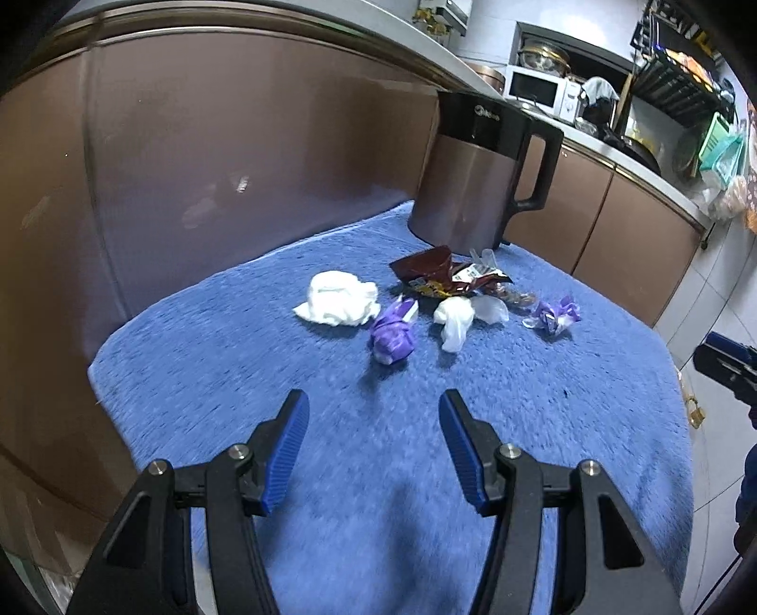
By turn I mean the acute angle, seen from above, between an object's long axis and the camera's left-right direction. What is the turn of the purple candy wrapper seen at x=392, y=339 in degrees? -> 79 deg
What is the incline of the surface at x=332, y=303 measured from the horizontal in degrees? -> 16 deg
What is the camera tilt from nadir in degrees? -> 52 deg
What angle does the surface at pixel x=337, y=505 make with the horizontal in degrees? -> 0 deg
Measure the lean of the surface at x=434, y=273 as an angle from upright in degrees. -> 5 deg
